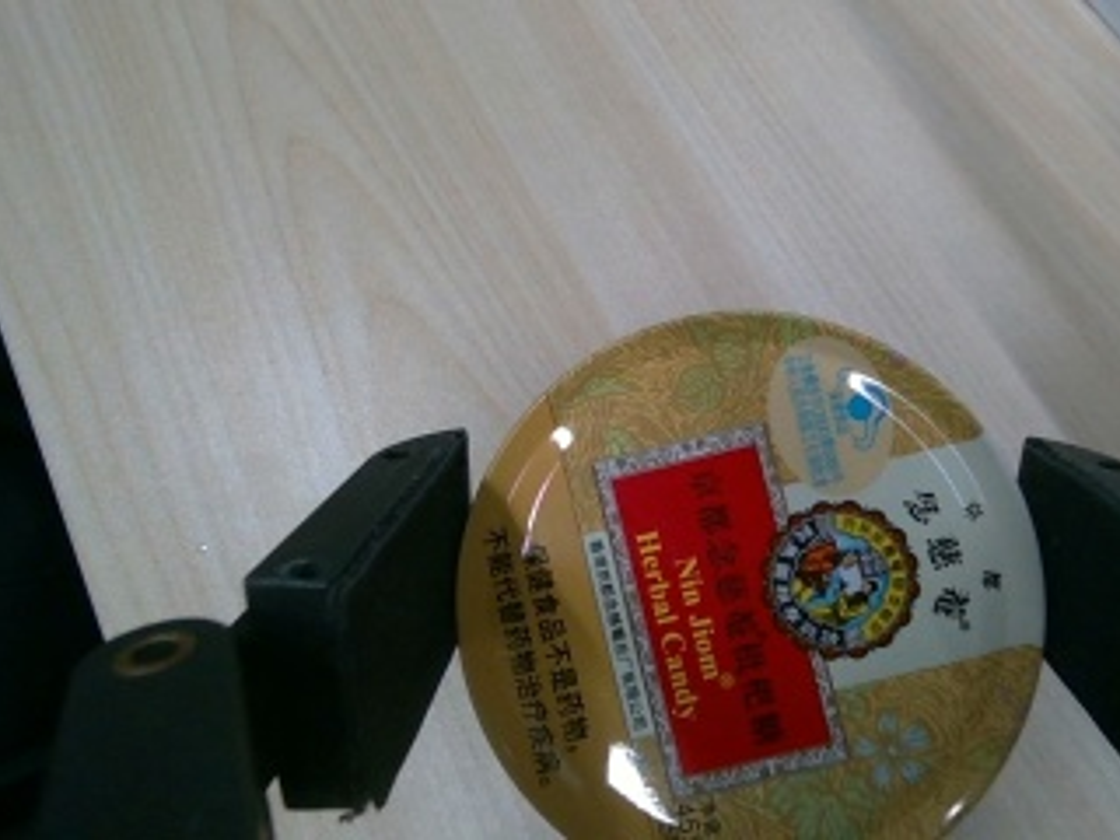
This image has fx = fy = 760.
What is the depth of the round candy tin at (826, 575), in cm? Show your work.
True span: about 5.8 cm
Endpoints: (460, 575), (1037, 575)
Span in pixels = 1037 - 460 = 577 px
Distance from the camera = focal length * true span / span in pixels = 760 * 5.8 / 577 = 7.6 cm
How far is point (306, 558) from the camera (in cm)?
6.3
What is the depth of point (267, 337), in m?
0.148
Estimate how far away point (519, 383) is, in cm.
14.3
